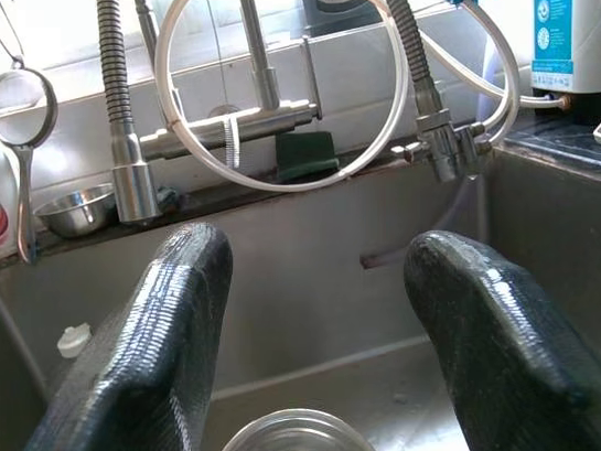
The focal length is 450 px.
For this image, determine the depth of pixel x=591, y=47. Tell me briefly. From where the picture was taken, pixel x=591, y=47 is about 37.7 cm away.
For this image, determine the depth of pixel x=87, y=285. Tell me briefly. Seen from the camera, pixel x=87, y=285 lies at a depth of 44.8 cm.
How far is it from pixel x=459, y=32 over to pixel x=189, y=426? Tell me briefly. Pixel x=459, y=32 and pixel x=189, y=426 sit about 50.5 cm from each other.
Which has the larger depth value, pixel x=375, y=78 or pixel x=189, y=426? Tell me briefly. Ranking pixel x=375, y=78 and pixel x=189, y=426 by depth, the farther comes out as pixel x=375, y=78.
Please compute the straight-line distance between pixel x=591, y=47 and pixel x=24, y=330. Tell me briefly. Pixel x=591, y=47 and pixel x=24, y=330 sit about 60.0 cm from each other.
